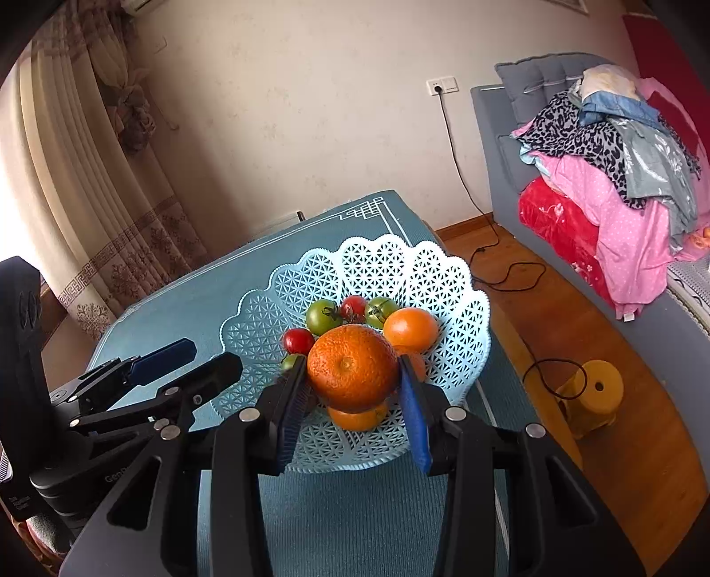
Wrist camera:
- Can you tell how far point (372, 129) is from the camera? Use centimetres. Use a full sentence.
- In this image, the depth of point (372, 129) is roughly 119.5 cm.
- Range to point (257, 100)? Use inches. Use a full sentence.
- Point (257, 100) sits 40.3 in from the camera.
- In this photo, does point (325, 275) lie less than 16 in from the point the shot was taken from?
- yes
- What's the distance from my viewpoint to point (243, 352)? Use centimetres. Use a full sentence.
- The camera is separated from point (243, 352) by 22.1 cm.
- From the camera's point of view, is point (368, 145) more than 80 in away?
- no
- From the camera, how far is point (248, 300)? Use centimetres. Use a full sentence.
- Seen from the camera, point (248, 300) lies at a depth of 24.7 cm.
